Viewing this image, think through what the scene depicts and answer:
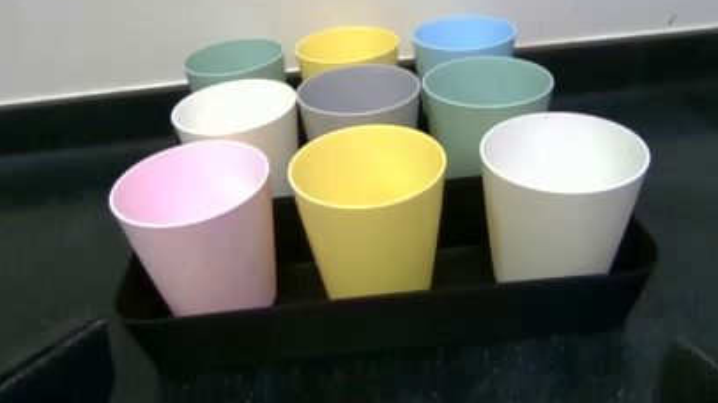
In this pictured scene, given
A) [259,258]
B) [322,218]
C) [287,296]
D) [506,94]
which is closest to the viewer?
[322,218]

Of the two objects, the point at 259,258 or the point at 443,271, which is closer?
the point at 259,258

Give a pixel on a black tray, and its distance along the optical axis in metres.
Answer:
(384,315), 0.269 metres

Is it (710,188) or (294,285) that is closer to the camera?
(294,285)

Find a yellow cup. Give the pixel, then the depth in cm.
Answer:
(366, 211), 24.2 cm

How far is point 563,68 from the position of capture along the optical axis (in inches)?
19.02

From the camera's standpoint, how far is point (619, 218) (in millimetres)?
252

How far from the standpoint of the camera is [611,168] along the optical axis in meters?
0.276

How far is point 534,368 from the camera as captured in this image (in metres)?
0.272

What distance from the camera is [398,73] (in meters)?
0.360

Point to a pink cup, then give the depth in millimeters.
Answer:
[198, 227], 247 millimeters

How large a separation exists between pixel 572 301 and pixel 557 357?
3.0 cm

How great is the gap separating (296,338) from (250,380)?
3.3 centimetres

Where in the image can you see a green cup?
(487, 105)

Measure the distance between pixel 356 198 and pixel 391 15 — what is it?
0.709 ft

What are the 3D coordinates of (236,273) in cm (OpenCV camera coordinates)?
(-5.8, 3.4, 27.1)

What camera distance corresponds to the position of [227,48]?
43.4 cm

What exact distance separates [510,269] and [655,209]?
143mm

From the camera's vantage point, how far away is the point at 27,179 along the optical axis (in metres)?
0.468

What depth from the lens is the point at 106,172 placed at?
466mm

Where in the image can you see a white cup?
[561,193]

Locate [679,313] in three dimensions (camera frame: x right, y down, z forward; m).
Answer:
(0.163, 0.057, 0.292)

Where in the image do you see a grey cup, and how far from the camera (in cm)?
[358,99], 37.7 cm
